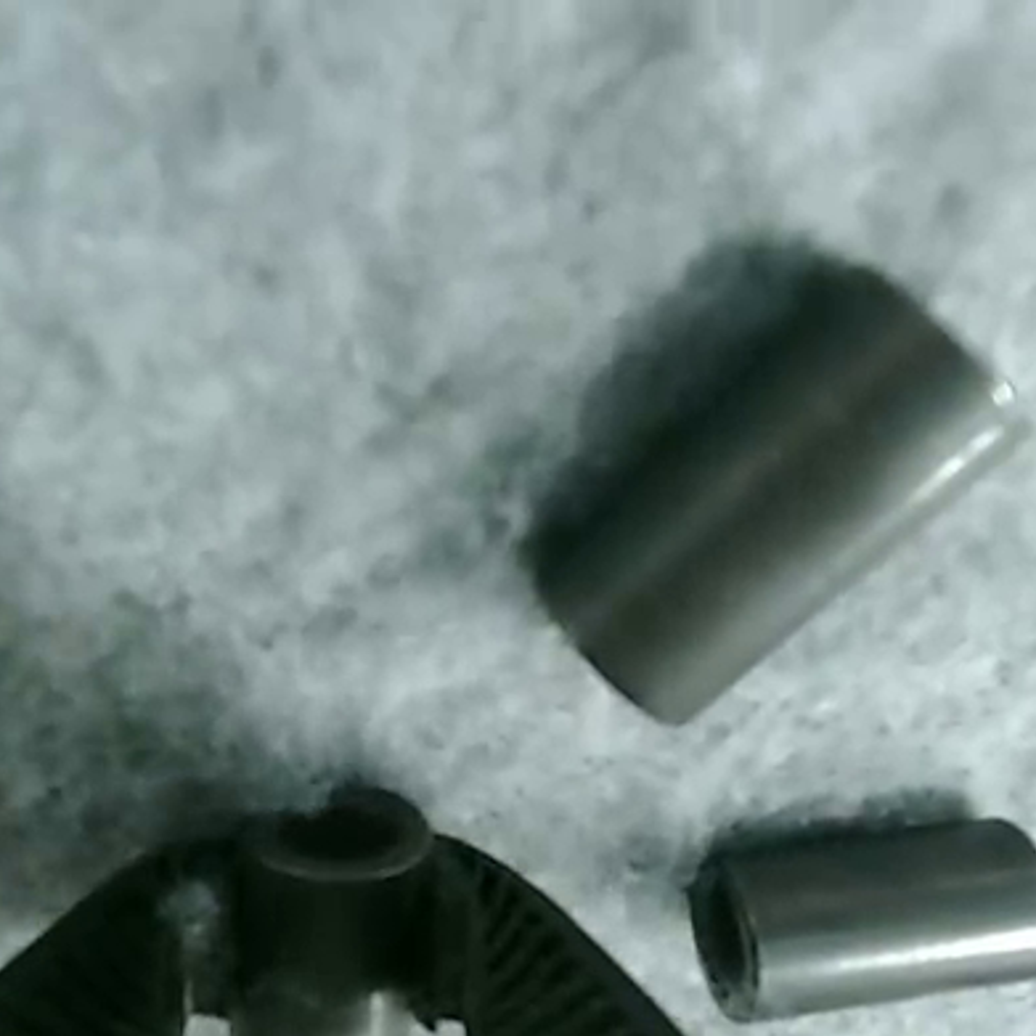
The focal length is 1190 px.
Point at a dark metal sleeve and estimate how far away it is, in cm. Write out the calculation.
Location: (854, 915)
Opposite edges: (865, 833), (891, 1001)
Apparent size = √((891 − 865)² + (1001 − 833)²) = 170 px
Physical size ≈ 1.7 cm
Depth = focal length × physical size / apparent size = 1190 × 1.7 / 170 = 11.9 cm
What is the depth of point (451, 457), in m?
0.095
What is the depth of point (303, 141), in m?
0.079
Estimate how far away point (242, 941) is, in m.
0.107
